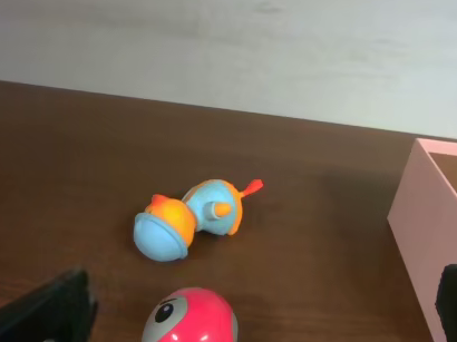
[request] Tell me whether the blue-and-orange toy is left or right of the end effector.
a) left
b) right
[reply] a)
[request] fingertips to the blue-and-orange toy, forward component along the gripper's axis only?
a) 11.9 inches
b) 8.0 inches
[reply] b)
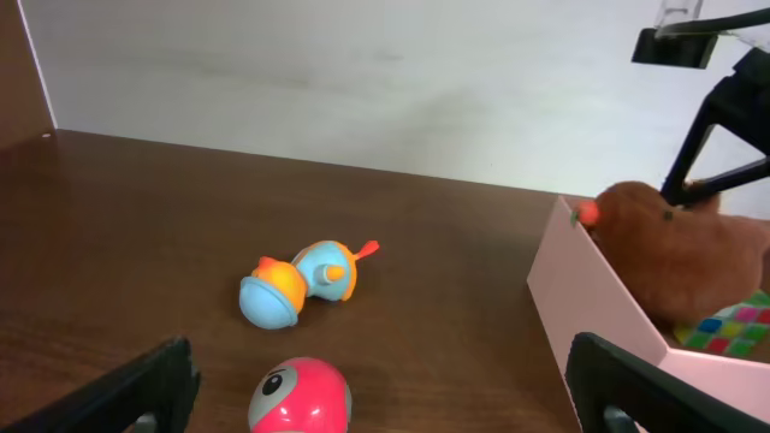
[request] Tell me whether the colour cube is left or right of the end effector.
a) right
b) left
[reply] a)
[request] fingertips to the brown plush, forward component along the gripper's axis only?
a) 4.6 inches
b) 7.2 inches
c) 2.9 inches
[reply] b)
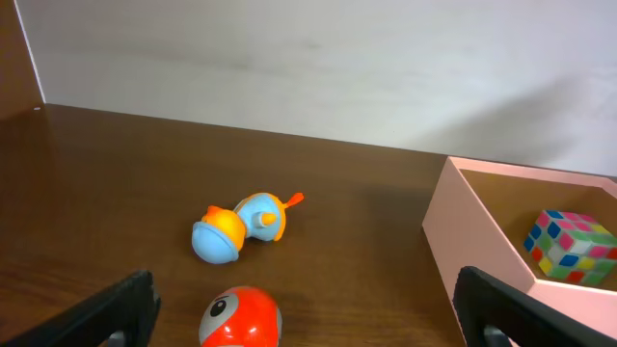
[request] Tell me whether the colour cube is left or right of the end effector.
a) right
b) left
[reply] a)
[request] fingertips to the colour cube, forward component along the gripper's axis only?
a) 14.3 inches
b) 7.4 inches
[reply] b)
